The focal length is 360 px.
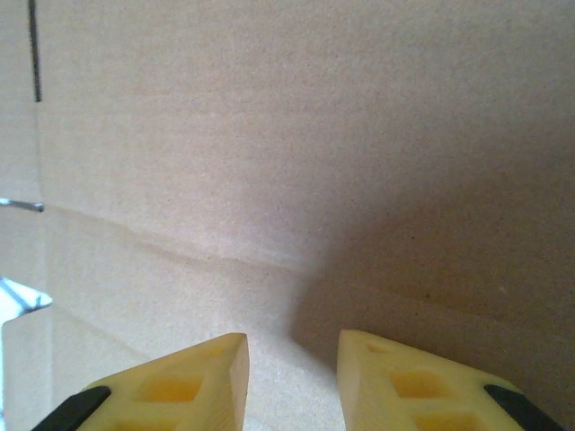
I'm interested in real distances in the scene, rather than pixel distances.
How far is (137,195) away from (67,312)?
3.42 inches

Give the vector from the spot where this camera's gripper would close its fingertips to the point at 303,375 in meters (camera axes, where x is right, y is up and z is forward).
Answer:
(0.003, -0.012, 0.011)

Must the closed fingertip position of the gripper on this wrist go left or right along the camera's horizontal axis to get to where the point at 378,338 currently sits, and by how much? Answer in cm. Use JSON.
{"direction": "right", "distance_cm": 2.0}

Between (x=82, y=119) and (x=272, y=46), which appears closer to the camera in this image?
(x=272, y=46)

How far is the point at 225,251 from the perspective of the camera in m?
0.12

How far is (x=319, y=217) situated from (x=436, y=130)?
36 millimetres

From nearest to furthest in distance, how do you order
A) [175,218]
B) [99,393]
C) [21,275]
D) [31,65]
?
[99,393] → [175,218] → [31,65] → [21,275]

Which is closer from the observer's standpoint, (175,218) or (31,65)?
(175,218)

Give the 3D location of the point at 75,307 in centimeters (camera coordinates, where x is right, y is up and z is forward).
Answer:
(-10.4, -4.3, 17.3)

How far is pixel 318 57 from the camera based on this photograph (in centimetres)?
9.2

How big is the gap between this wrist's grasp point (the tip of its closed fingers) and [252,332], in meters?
0.02

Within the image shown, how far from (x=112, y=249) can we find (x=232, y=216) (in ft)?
0.23

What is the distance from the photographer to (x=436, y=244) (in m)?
0.08

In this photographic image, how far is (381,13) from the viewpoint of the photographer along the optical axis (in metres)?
0.08

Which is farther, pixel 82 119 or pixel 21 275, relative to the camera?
pixel 21 275

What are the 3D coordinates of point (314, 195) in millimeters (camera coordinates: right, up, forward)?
(8, 7, 97)

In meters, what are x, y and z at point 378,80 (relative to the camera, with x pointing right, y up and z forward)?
(0.022, 0.033, 0.084)

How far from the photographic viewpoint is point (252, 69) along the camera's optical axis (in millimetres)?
104

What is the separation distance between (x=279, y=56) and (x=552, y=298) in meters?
0.09

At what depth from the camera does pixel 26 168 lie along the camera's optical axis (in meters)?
0.19

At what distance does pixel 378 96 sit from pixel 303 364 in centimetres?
7.6

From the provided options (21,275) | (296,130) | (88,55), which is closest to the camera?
(296,130)

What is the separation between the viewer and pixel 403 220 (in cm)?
8.4

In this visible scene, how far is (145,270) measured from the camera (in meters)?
0.14

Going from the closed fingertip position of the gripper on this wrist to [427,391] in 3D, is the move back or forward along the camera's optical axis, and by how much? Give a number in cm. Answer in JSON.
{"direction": "back", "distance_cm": 2.3}

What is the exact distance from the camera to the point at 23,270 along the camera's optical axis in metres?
0.20

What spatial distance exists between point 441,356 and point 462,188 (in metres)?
0.04
